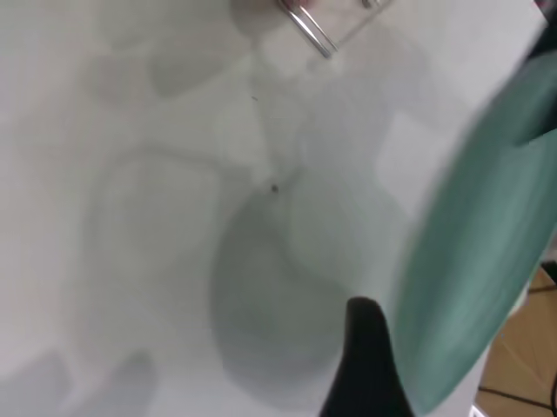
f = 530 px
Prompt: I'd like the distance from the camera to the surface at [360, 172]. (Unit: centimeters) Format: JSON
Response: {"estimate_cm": 42}

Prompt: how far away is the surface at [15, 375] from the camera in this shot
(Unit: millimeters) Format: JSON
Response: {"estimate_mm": 249}

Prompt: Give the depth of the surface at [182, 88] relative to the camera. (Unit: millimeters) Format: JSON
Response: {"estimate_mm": 340}

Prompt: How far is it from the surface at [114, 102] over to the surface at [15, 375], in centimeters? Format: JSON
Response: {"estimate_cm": 16}

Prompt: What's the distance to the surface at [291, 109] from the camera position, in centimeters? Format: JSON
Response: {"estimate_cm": 39}

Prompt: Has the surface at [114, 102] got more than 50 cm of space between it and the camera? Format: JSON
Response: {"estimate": false}

